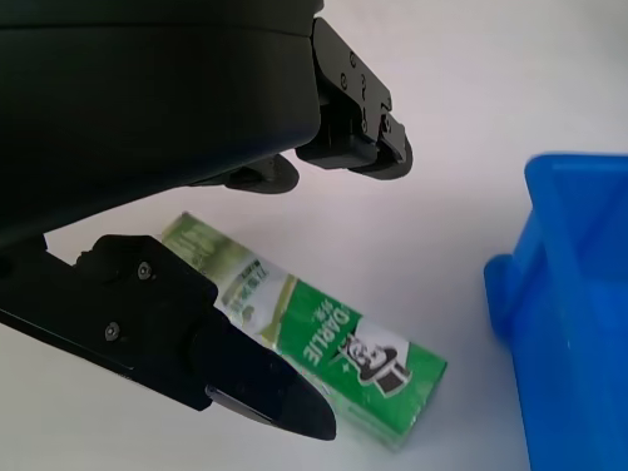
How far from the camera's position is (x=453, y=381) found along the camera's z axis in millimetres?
214

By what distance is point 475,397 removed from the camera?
0.688 ft

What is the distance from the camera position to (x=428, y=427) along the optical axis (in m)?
0.204

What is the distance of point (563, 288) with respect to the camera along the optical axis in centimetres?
16.1

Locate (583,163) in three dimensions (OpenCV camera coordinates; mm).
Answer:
(100, -27, 191)

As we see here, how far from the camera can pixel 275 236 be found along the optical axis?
0.815 ft

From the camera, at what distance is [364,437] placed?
202 mm

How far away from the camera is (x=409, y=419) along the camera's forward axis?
0.562 feet

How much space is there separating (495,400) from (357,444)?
0.061 metres

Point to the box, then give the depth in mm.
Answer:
(315, 342), 185 mm

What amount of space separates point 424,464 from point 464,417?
26 mm

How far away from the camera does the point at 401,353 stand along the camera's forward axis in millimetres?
184

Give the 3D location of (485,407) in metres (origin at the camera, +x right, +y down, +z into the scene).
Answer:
(0.071, 0.072, 0.208)

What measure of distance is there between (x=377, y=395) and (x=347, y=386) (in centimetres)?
1.1
